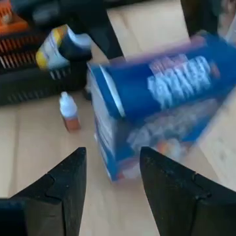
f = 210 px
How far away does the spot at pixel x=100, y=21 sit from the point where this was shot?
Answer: ~14.1 cm.
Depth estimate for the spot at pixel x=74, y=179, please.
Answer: ~7.0 cm.
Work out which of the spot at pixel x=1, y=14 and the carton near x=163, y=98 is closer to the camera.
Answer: The carton near x=163, y=98.
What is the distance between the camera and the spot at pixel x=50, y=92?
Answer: ~27.3 cm.
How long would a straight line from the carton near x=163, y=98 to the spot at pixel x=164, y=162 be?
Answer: ~3.4 cm.
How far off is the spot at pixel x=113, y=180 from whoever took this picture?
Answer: ~19.6 cm.
